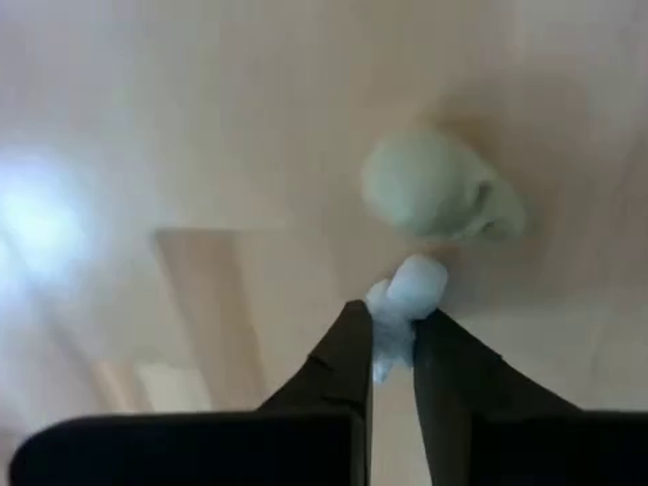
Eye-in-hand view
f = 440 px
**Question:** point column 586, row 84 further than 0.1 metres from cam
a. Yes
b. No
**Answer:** b

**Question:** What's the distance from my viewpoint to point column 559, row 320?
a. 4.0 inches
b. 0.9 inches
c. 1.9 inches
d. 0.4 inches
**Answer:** a

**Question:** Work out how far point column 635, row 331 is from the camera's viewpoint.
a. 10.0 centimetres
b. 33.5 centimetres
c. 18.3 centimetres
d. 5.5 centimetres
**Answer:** a

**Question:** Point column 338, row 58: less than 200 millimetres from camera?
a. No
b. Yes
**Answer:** b

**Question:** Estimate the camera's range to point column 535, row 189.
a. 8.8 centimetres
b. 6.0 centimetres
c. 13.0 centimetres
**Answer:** a

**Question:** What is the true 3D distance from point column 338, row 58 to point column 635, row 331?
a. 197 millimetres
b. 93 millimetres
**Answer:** b

